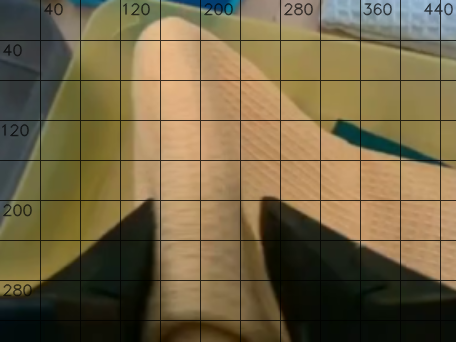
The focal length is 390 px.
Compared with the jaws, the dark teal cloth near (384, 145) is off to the right.
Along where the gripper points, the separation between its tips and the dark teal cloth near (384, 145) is 9 centimetres.
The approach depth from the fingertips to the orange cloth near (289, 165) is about 4 centimetres.
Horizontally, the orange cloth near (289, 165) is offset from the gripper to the right.
